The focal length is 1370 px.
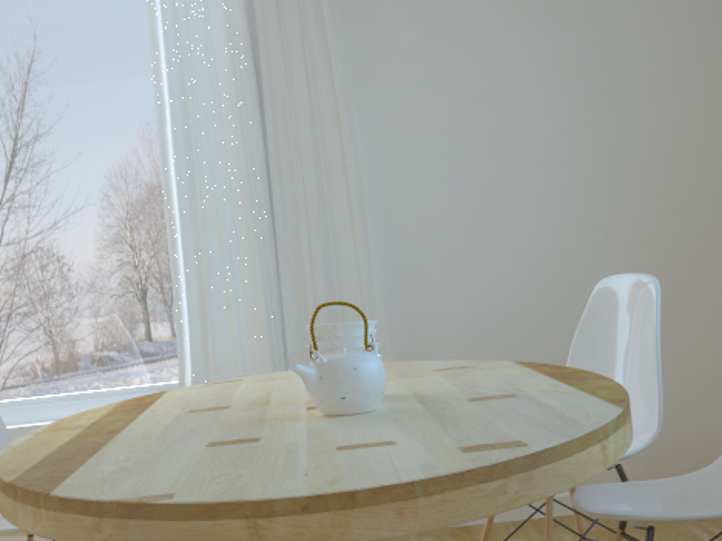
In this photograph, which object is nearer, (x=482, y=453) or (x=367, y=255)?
(x=482, y=453)

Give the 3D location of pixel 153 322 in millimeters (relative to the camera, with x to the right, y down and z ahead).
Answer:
(-788, 199, 5139)

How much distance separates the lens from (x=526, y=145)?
5.10 m

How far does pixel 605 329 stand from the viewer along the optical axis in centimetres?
369

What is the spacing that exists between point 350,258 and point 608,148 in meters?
1.03

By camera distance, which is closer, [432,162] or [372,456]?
[372,456]

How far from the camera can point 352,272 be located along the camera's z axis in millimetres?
5008

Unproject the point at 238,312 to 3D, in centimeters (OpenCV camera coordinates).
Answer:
(-45, 15, 494)

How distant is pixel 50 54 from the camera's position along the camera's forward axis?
512 centimetres

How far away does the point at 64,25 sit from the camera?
5.13 m

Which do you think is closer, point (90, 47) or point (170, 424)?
point (170, 424)

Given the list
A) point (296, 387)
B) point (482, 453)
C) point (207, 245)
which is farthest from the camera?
point (207, 245)

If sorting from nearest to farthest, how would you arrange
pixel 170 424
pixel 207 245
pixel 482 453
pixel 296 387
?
pixel 482 453 → pixel 170 424 → pixel 296 387 → pixel 207 245

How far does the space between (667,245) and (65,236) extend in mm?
2238

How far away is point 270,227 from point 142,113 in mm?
689

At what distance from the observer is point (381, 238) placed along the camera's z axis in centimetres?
508

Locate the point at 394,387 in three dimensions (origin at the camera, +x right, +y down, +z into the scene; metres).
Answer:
(0.07, 0.26, 2.99)

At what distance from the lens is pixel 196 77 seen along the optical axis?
4969 millimetres

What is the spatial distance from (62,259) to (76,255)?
0.19ft

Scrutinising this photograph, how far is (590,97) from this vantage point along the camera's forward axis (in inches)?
201

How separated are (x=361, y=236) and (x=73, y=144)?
1.16 m

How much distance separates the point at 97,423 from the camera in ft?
9.46

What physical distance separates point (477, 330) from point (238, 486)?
11.0 feet
